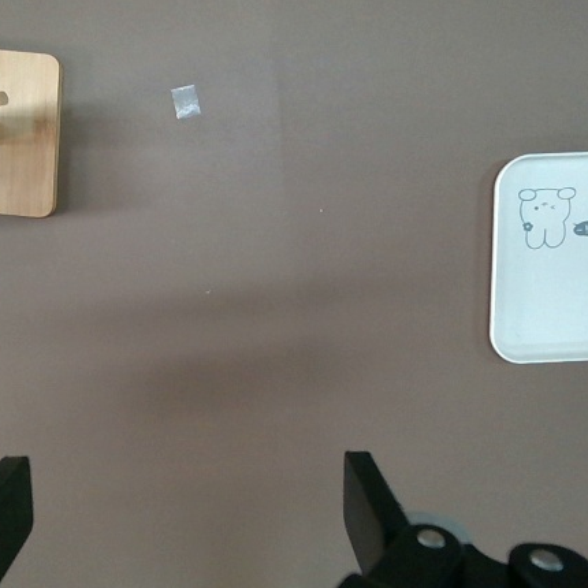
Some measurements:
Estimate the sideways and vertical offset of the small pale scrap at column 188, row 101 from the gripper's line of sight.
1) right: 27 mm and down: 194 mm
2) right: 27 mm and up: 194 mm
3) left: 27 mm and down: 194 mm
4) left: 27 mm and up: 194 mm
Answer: 4
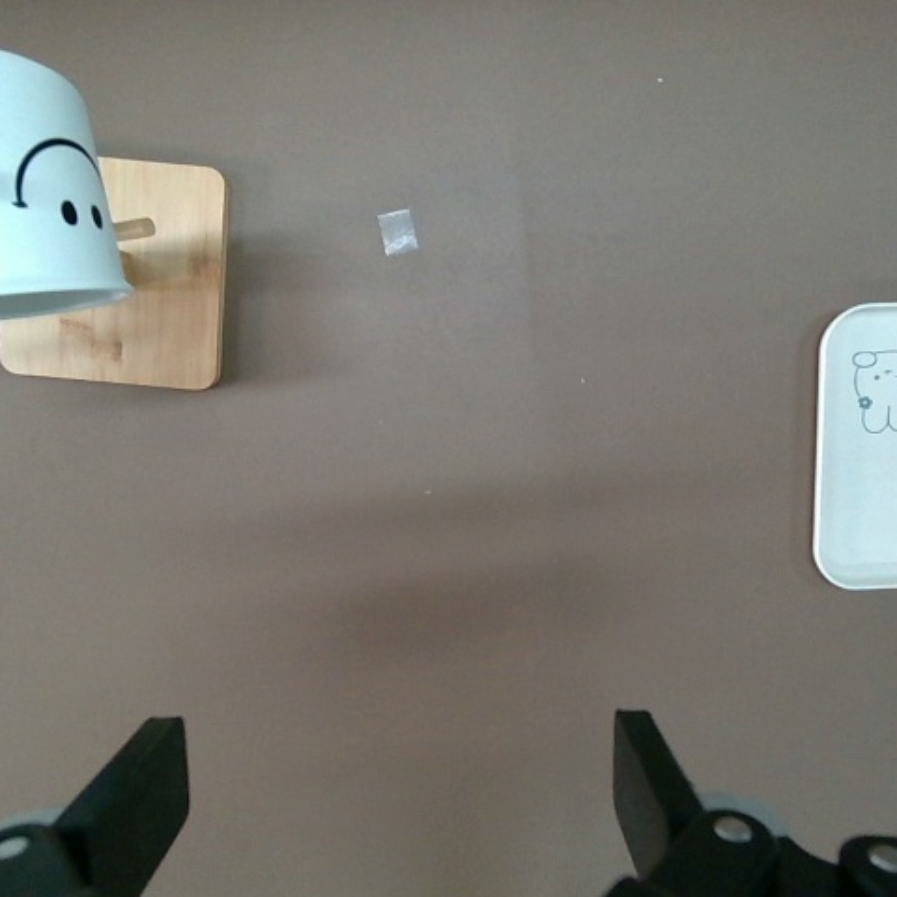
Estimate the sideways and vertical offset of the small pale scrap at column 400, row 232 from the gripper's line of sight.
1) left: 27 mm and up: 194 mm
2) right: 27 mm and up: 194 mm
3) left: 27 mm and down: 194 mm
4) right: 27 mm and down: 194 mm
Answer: 1
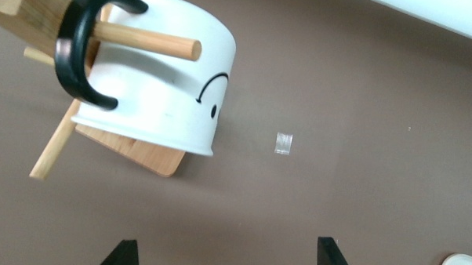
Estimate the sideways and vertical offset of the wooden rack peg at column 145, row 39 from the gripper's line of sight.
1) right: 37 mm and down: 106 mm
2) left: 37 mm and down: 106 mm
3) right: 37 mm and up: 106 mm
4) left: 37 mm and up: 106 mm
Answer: 4
